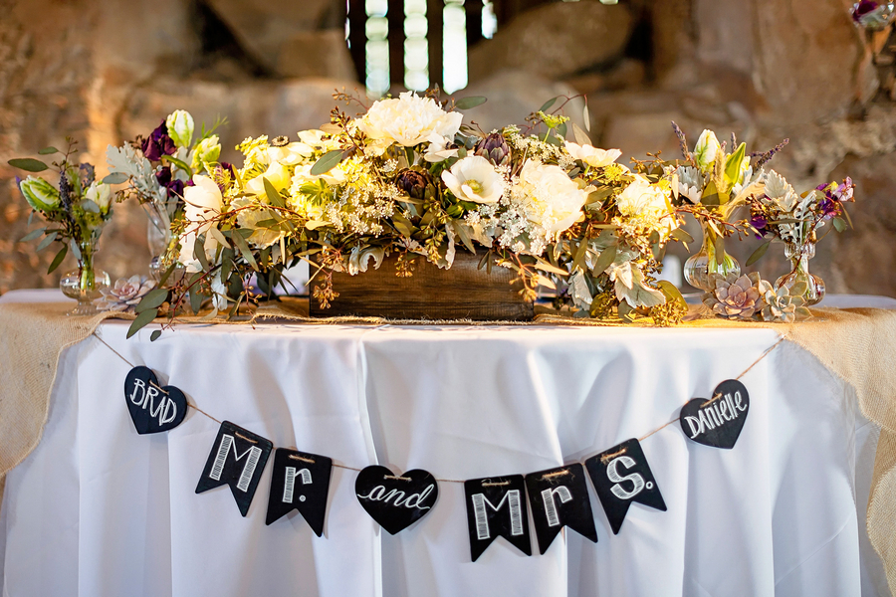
the pennant chalkboard sign at (623, 481) width ... 2.7 inches
length (the wooden box planter) ... 12.1 inches
the clear glass bud vase at (85, 278) width estimate ... 3.0 inches
estimated depth of the clear glass bud vase at (85, 278) ... 47.7 inches
distance from the pennant chalkboard sign at (623, 481) to the wooden box planter at (429, 292) ... 14.5 inches
